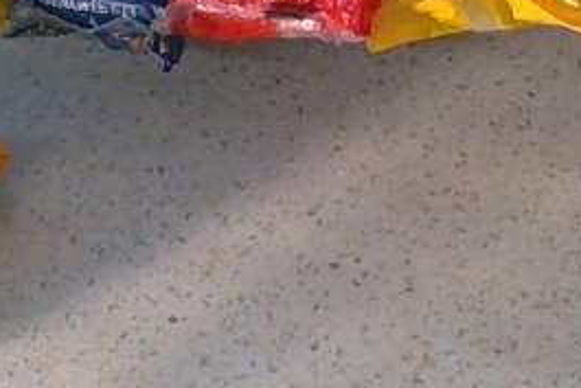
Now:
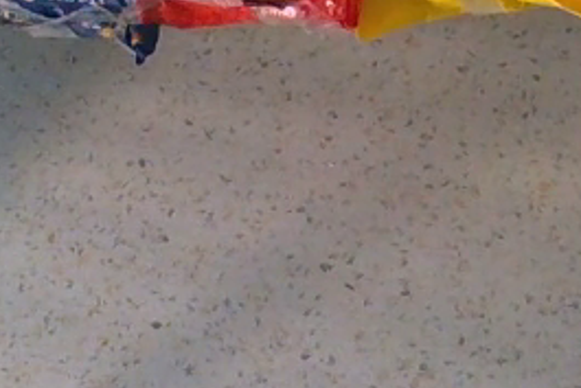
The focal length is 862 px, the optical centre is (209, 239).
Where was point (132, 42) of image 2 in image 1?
[160, 51]
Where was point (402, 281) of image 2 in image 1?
[405, 279]
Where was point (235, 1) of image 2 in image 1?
[258, 13]
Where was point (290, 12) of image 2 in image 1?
[308, 23]
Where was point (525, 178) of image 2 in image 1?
[520, 185]
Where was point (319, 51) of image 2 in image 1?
[328, 69]
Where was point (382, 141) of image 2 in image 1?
[388, 151]
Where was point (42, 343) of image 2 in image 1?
[63, 336]
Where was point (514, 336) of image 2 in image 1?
[510, 328]
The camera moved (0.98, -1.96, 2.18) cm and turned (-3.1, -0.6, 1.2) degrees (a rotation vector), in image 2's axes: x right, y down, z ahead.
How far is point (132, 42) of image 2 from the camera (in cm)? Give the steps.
Match in image 1: (160, 51)
Lens distortion: small
With the camera's turn undone = (160, 51) rotated by (3.1, 0.6, -1.2) degrees = (164, 3)
Shift in y = 3 - 42 = -39 px
Pixels from centre = 3 - 239 = -236 px
Depth = (focal length × move down - pixels from centre × move ahead) / shift = (862 × (-1.96) - (-236) × 2.18) / (-39) = (-1689.52 - (-514.48)) / (-39) = -1175.04 / (-39) = 30.1 cm
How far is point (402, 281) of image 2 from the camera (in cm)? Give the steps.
Match in image 1: (405, 279)
Lens distortion: small
With the camera's turn undone = (405, 279) rotated by (3.1, 0.6, -1.2) degrees = (415, 228)
Shift in y = 228 - 281 = -53 px
Pixels from centre = 228 - 239 = -11 px
Depth = (focal length × move down - pixels from centre × move ahead) / shift = (862 × (-1.96) - (-11) × 2.18) / (-53) = (-1689.52 - (-23.98)) / (-53) = -1665.54 / (-53) = 31.4 cm
